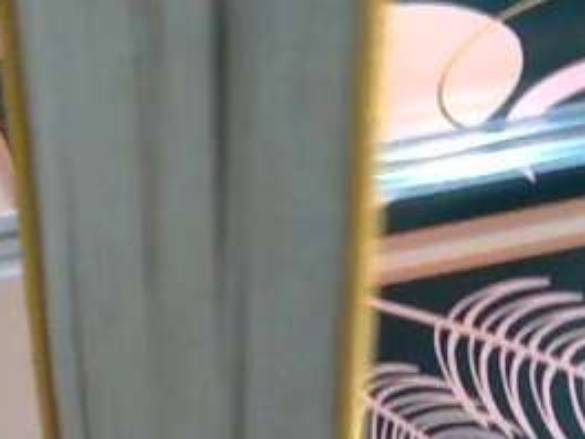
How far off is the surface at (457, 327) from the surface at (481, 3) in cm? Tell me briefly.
~27.6 centimeters
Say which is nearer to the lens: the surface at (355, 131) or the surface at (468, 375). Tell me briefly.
The surface at (355, 131) is closer.
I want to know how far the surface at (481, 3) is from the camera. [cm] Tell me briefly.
Somewhere near 63.7 centimeters.
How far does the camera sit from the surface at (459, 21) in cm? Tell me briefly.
About 64.8 centimeters from the camera.
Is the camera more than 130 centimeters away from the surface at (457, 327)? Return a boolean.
False
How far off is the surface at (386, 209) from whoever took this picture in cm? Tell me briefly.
Approximately 82.1 centimeters.
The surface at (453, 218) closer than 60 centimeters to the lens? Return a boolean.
False
